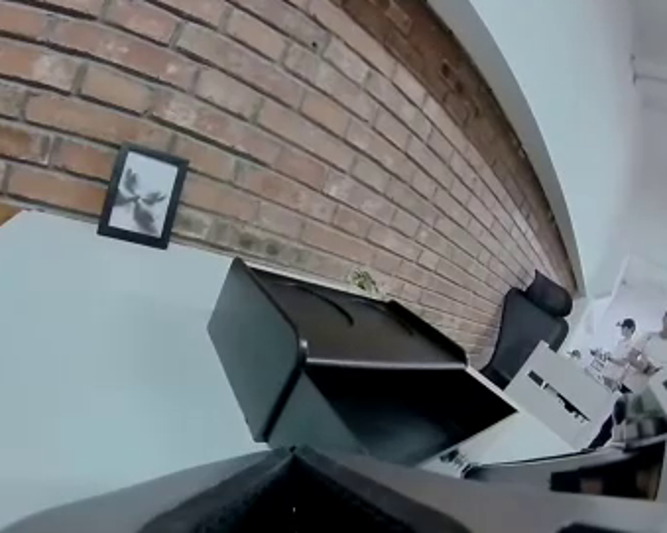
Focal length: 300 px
I want the one farther from the camera, the point at (x=103, y=219) or the point at (x=542, y=370). the point at (x=542, y=370)
Does the point at (x=87, y=91) or the point at (x=280, y=325) sit farther from the camera? the point at (x=87, y=91)
As seen in the photo, which lies farther from the camera: the point at (x=280, y=309) or the point at (x=459, y=40)? the point at (x=459, y=40)
Roughly how far is the point at (x=280, y=325) from the box located at (x=311, y=360) in the actual scene? approx. 2.9 cm
camera to the box located at (x=311, y=360) distance pls approx. 16.9 cm
Please tell me the depth of the point at (x=398, y=83) as seen from the camera. approx. 62.7 cm
How far is the point at (x=87, y=91) away from the point at (x=542, y=370)? approx. 139.4 cm
